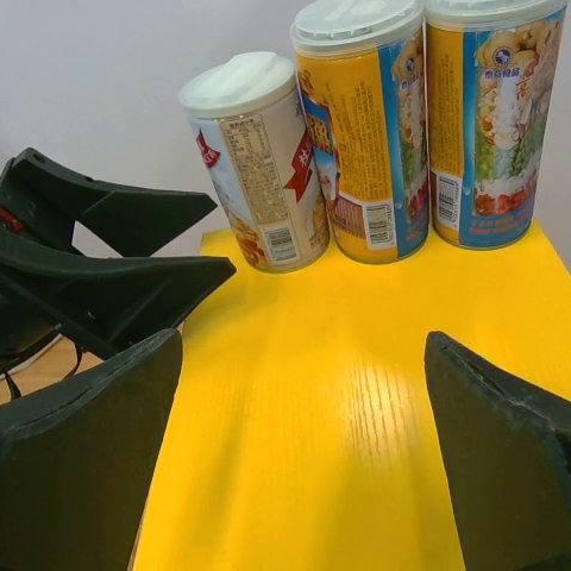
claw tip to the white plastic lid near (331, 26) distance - 156 mm.
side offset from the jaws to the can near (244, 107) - Left by 33 mm.
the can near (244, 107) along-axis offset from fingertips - 139 mm.
